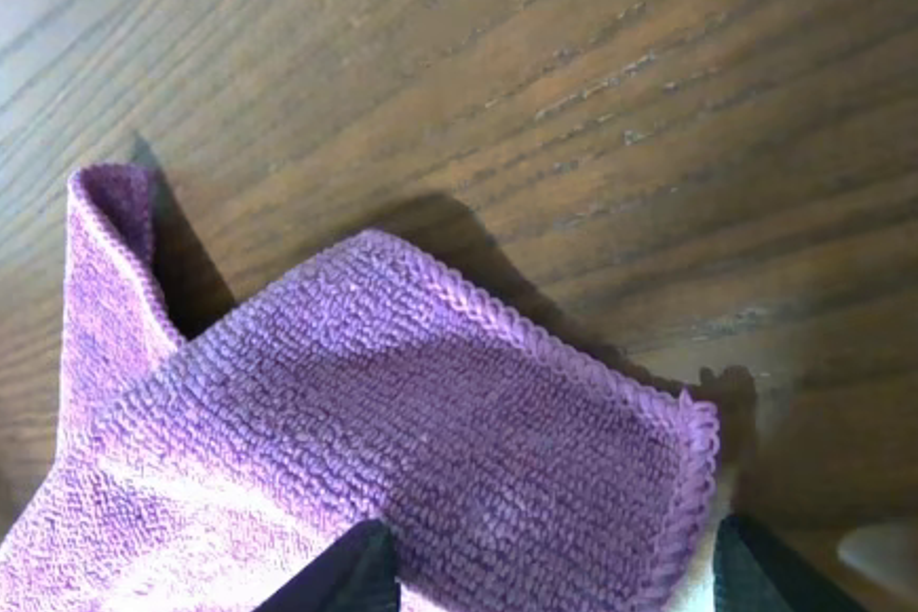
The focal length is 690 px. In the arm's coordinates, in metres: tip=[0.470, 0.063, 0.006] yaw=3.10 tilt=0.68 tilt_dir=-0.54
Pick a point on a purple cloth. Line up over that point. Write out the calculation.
Purple cloth: pixel (372, 399)
Where the gripper would land: (545, 571)
Gap right in the image ≈ -0.028 m
Gap up in the image ≈ 0.022 m
Image right, in the arm's axes = (cos(yaw), sin(yaw)) = (cos(3.10), sin(3.10)) = (-0.999, 0.042)
Image up, in the arm's axes = (-sin(yaw), cos(yaw)) = (-0.042, -0.999)
Move = gap right · image right + gap up · image up = -0.028 · (-0.999, 0.042) + 0.022 · (-0.042, -0.999) = (0.027, -0.023) m
Target = tip + move = (0.470, 0.063) + (0.027, -0.023) = (0.497, 0.040) m
Length of the move = √(0.027² + (-0.023)²) = 0.035 m
Already lined up (within 0.02 m)? 0.035 ≥ 0.02, so no
